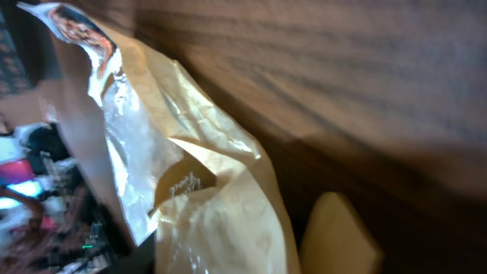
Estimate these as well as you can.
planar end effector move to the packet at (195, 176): Left by 2 centimeters, up by 2 centimeters
